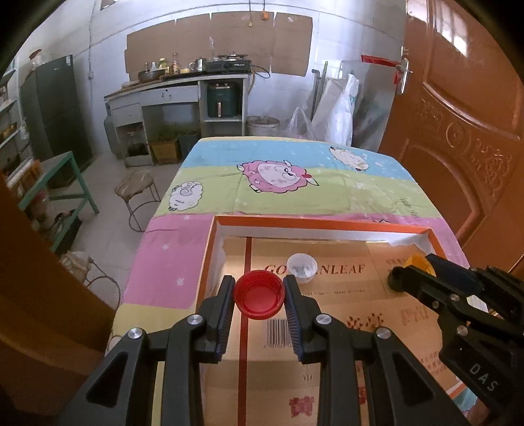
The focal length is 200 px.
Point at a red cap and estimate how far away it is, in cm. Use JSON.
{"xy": [259, 294], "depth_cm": 11.8}
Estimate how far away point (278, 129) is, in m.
1.481
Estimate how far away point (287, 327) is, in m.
0.158
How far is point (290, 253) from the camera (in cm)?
21.8
